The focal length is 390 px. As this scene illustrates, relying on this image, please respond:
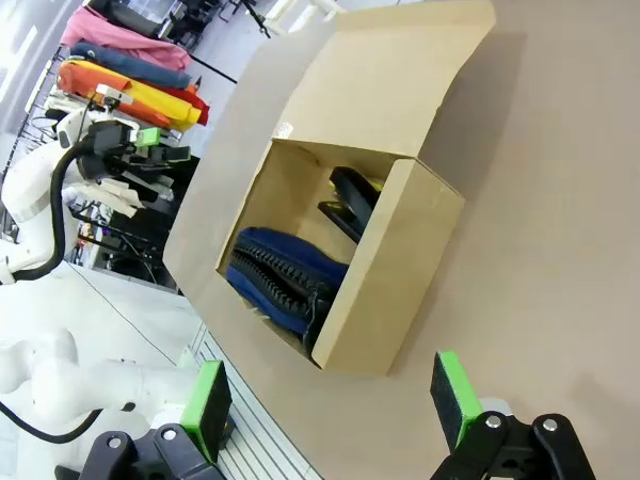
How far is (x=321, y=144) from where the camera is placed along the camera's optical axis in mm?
399

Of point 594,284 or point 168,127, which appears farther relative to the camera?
point 168,127

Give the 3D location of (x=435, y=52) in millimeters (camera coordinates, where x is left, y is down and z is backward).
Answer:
(-109, -179, -327)

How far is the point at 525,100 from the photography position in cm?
31.7

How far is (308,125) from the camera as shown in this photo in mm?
423

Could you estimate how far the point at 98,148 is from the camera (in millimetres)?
504

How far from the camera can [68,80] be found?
4.684ft

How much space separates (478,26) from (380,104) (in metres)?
0.13

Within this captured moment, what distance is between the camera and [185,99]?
1.70 m

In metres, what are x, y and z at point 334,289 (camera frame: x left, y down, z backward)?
(-0.012, 0.042, -0.326)

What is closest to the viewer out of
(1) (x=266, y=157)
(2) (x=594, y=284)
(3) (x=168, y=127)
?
(2) (x=594, y=284)

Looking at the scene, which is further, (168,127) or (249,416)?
(168,127)

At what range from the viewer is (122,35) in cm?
151.2

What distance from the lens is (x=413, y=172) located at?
0.29 metres

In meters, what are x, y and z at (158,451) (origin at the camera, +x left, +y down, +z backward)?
(0.048, 0.062, -0.095)

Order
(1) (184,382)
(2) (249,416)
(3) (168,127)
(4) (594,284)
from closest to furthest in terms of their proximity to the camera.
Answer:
(4) (594,284) → (2) (249,416) → (1) (184,382) → (3) (168,127)

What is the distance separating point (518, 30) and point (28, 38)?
555.4cm

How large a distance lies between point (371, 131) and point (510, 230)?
0.15 m

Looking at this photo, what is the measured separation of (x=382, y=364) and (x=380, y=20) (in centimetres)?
39.5

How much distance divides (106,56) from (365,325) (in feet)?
5.82

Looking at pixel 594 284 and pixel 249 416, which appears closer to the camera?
pixel 594 284

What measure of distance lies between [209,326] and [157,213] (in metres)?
2.20

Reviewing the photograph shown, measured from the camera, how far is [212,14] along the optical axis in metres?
5.69
